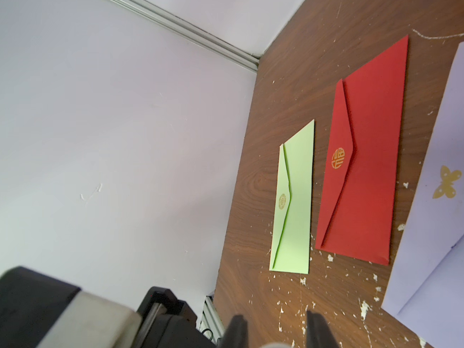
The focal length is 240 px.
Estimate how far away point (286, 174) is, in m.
0.473
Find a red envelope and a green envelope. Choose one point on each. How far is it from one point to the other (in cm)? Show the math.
Red envelope: at (358, 189), depth ≈ 29.4 cm
Green envelope: at (290, 253), depth ≈ 40.3 cm
Gap in the image plane ≈ 12.5 cm
Depth gap = 40.3 − 29.4 = 10.9 cm
Distance = √(gap in the image plane² + depth gap²) = √(12.5² + 10.9²) = 16.6 cm
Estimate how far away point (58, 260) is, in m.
0.606
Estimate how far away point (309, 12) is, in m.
0.545
